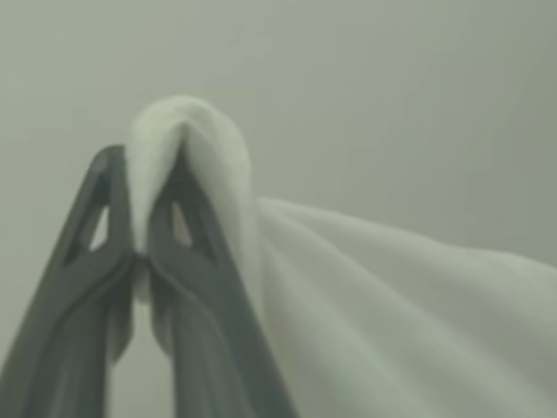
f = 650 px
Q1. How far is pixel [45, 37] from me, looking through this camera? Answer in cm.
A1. 34.5

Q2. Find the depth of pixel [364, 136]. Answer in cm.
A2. 49.8

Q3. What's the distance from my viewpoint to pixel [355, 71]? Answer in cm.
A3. 49.5

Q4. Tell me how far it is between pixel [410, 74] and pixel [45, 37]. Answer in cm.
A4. 29.5

